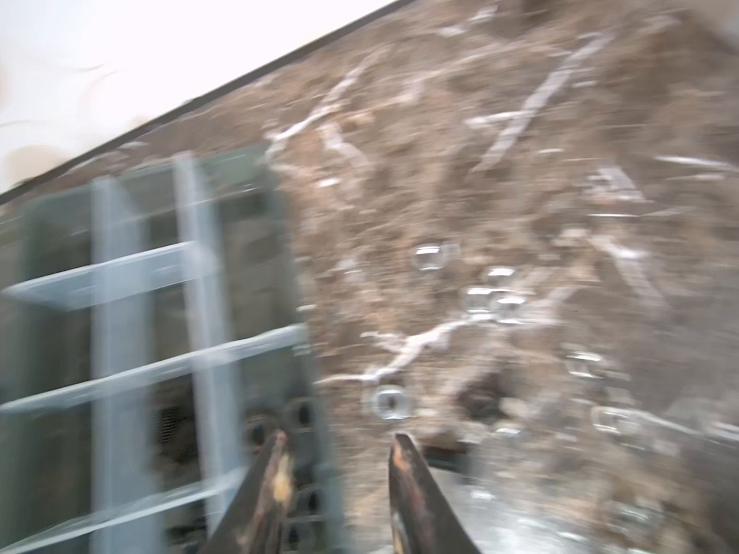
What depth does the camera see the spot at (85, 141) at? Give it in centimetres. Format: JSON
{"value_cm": 30.7}

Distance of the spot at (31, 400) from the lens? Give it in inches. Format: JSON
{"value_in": 6.6}

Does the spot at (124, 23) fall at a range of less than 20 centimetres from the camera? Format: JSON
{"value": false}

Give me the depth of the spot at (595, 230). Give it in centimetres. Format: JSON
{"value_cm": 29.5}

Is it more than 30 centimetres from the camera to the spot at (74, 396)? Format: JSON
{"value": false}

